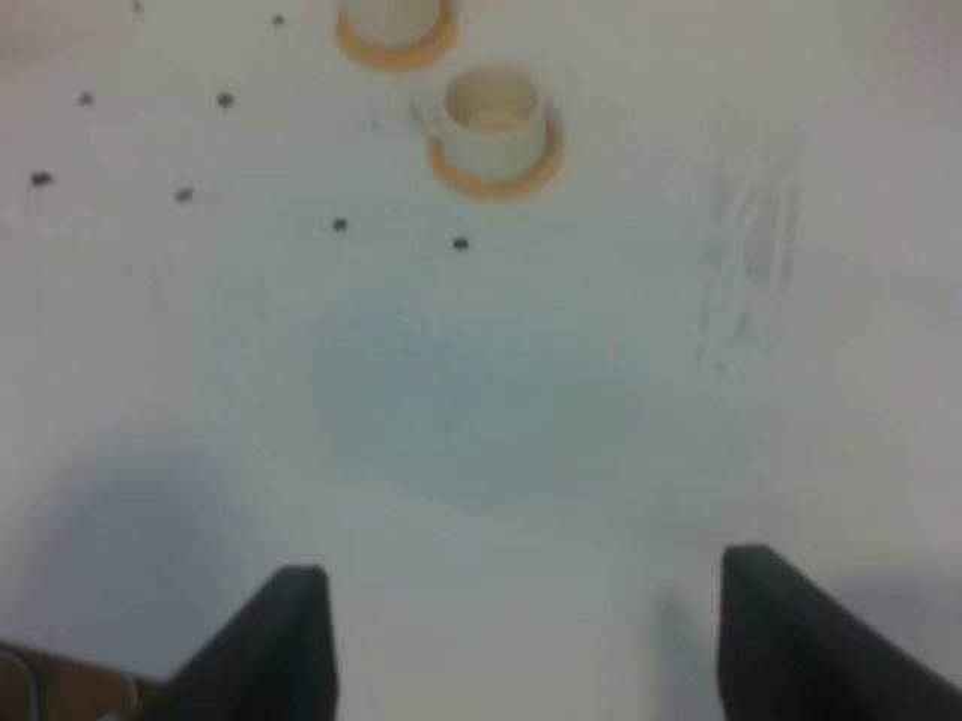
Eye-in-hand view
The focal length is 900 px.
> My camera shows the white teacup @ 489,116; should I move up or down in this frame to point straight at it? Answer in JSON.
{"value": "up"}
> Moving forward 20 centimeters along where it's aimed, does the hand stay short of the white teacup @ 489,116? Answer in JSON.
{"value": true}
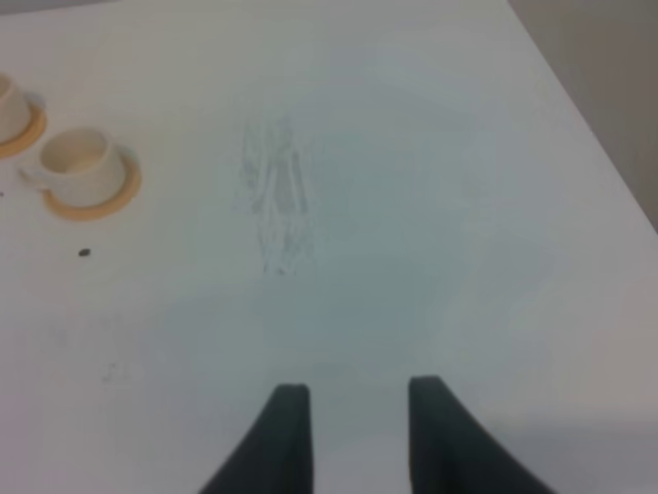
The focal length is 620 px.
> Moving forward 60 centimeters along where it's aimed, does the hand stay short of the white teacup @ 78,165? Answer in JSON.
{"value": false}
